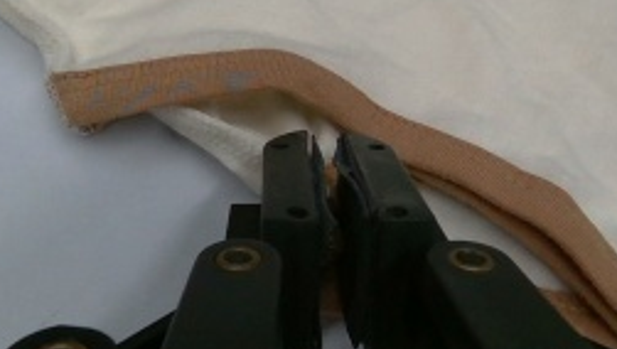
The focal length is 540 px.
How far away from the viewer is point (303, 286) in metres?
0.079

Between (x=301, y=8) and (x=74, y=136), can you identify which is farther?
(x=301, y=8)

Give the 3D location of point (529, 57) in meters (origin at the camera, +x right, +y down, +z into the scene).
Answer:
(0.062, -0.033, 0.152)

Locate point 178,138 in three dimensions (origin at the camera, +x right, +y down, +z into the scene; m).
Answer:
(-0.026, -0.007, 0.105)

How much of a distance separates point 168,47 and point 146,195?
1.28 inches

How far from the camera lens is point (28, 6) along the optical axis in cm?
11.2

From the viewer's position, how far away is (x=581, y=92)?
146mm

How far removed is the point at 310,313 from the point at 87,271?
0.049 metres

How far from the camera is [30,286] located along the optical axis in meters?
0.099

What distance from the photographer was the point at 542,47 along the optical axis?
6.09 inches

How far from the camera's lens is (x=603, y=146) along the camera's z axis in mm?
135

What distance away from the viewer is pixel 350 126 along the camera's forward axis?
4.37 inches

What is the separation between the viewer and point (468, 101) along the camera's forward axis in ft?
0.446

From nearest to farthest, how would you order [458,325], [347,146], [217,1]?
[458,325] < [347,146] < [217,1]

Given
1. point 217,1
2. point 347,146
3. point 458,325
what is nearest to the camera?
point 458,325

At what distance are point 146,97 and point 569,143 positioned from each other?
101mm

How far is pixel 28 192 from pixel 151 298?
0.035 metres

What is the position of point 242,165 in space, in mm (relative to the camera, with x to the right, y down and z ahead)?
(-13, -2, 102)

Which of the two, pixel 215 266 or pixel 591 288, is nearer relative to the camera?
pixel 215 266

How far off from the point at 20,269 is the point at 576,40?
6.13 inches

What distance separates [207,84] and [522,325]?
70 millimetres

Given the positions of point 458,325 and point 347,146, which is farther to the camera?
point 347,146

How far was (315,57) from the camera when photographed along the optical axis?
12.8cm
